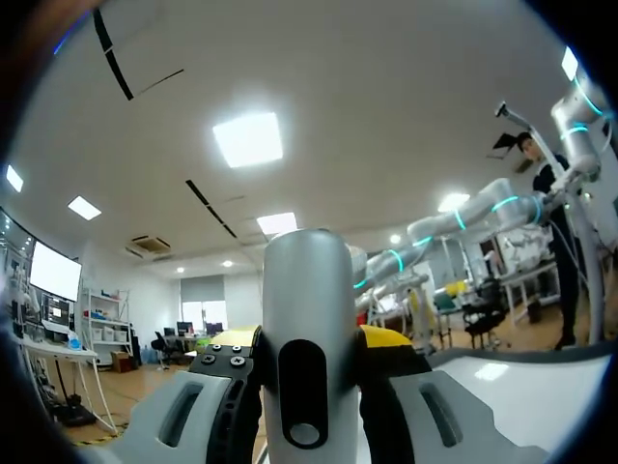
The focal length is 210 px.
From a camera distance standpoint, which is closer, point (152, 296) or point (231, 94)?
point (231, 94)

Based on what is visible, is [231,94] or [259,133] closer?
[231,94]

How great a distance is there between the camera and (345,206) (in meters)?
3.355

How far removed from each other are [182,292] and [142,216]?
3.486 m

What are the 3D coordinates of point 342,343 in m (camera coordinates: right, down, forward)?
(0.013, 0.047, 0.083)

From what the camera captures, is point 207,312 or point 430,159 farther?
point 207,312

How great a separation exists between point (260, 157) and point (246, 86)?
0.788m

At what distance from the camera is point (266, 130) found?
5.375 feet

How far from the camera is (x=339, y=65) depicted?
3.919 ft

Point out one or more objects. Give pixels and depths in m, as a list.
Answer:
- pale grey cylindrical probe [307,290]: 0.087 m

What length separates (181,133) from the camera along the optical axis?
4.737 ft

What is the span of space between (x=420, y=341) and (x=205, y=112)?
124.06 inches

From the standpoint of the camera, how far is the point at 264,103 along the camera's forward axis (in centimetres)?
145.1

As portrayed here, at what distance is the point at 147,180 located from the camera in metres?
1.772

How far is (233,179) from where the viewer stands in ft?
7.396

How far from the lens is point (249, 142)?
1719 millimetres

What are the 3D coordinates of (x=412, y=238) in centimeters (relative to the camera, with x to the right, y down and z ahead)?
(37.8, -0.3, 72.0)

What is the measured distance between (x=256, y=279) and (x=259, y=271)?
0.255 metres
